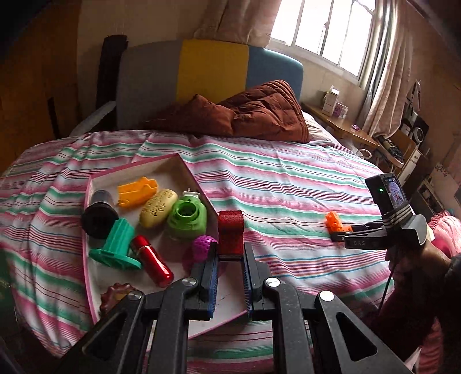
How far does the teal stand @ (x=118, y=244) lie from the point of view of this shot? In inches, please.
7.0 in
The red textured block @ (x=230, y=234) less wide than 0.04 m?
Yep
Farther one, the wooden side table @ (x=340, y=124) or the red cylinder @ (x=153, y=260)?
The wooden side table
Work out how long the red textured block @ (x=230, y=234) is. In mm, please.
34 mm
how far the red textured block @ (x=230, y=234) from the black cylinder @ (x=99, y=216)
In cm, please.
19.0 cm
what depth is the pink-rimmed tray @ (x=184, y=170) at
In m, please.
0.314 m
